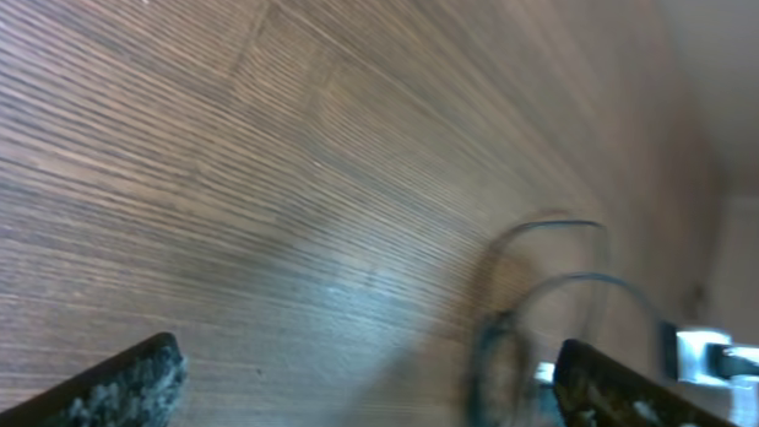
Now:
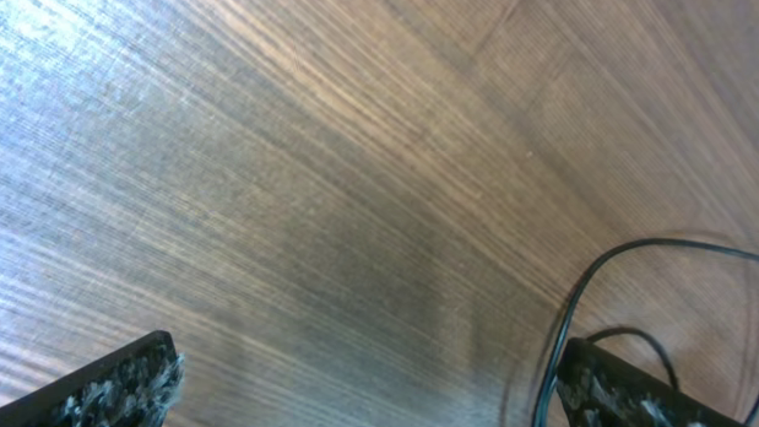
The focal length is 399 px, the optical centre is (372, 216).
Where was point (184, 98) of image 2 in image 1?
out of view
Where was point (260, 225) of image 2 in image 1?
[7, 330]
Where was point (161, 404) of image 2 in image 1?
on the gripper
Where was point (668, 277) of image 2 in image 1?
[473, 234]
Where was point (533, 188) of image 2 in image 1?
[329, 195]
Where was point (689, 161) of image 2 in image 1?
[468, 131]
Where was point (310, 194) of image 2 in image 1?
[68, 276]
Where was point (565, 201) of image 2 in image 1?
[365, 198]
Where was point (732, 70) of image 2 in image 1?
[485, 45]
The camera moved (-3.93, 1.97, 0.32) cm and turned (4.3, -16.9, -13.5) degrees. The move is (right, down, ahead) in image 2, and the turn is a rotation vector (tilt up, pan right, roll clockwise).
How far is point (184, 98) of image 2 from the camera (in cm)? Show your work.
In image 1: out of view, so can't triangulate
Estimated depth: about 13.2 cm
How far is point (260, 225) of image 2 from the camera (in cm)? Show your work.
In image 1: (7, 330)
Lens distortion: small
Without the rotation = (7, 330) rotated by (-4.3, 16.9, 13.5) degrees = (162, 277)
Parallax in x = 162 - 260 = -98 px
Pixels from centre = 162 - 372 = -210 px
Depth = (focal length * move right - pixels from centre * move ahead) / parallax = (399 * (-3.93) - (-210) * 0.32) / (-98) = (-1568.07 - (-67.2)) / (-98) = -1500.87 / (-98) = 15.3 cm
